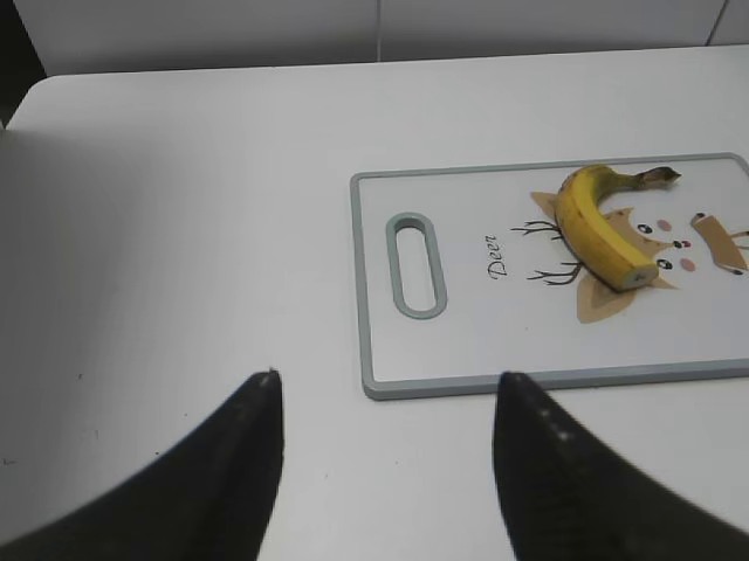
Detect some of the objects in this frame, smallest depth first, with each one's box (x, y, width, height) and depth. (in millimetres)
- yellow banana: [555, 165, 125, 126], 426 mm
- white cutting board: [352, 154, 397, 245], 429 mm

